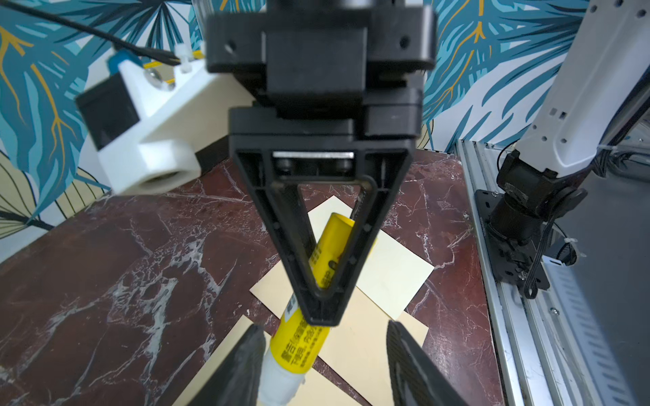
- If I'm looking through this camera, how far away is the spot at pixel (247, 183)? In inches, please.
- 3.3 inches or so.
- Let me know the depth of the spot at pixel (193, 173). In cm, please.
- Somewhere near 12.5 centimeters.
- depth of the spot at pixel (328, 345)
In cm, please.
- Estimated at 27.9 centimeters.
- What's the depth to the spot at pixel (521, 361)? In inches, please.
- 10.7 inches, roughly.
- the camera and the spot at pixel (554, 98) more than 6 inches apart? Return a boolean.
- True
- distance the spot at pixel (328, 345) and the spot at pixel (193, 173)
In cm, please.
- That's roughly 24.8 centimeters.
